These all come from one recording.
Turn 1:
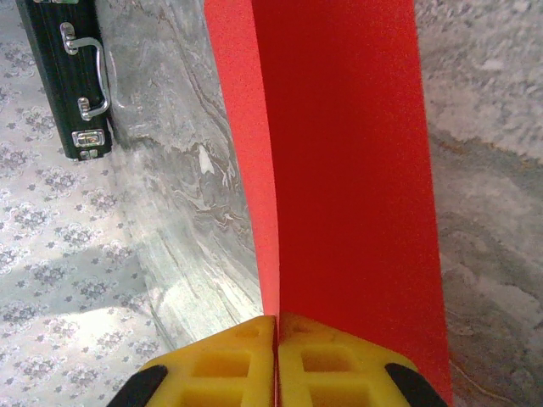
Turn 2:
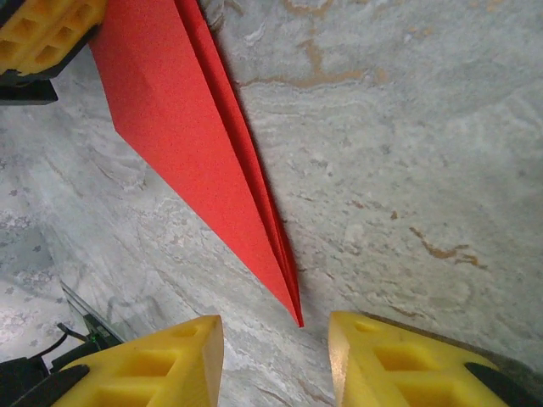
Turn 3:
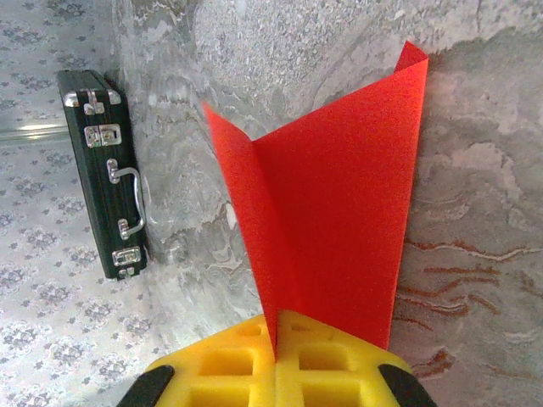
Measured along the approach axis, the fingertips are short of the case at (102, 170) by 35.2 cm.
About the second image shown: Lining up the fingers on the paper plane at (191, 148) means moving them 3.2 cm to the left and 3.7 cm up.
